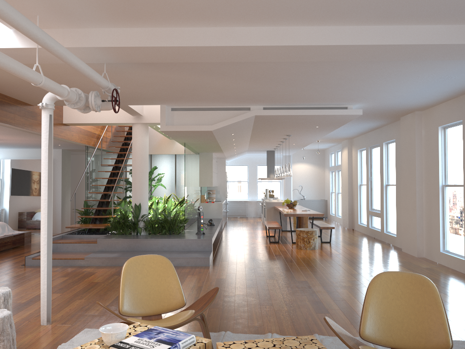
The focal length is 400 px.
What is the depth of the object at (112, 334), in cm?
215.1
